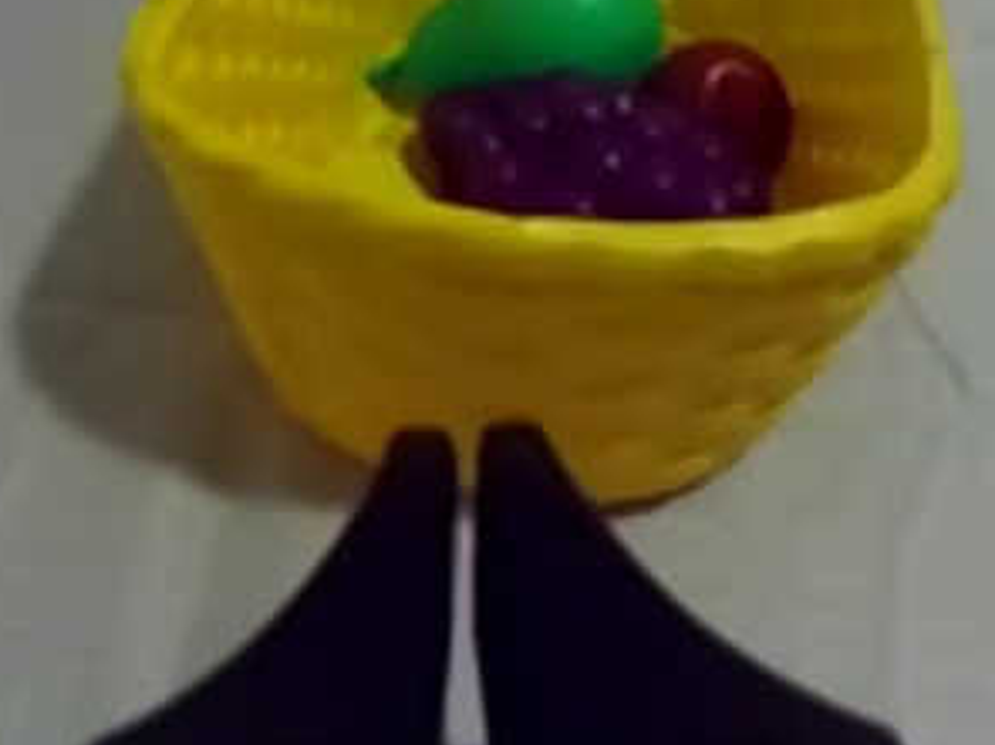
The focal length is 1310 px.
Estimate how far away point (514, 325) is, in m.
0.254
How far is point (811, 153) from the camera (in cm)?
36.5
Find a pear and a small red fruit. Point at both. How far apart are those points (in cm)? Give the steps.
Pear: pixel (534, 8), depth ≈ 38.9 cm
Small red fruit: pixel (726, 92), depth ≈ 37.7 cm
Gap across the image ≈ 6.2 cm
Depth gap = 38.9 - 37.7 = 1.2 cm
Straight-line distance = sqrt(gap across the image^2 + depth gap^2) = sqrt(6.2^2 + 1.2^2) = 6.3 cm
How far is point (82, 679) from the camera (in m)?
0.276
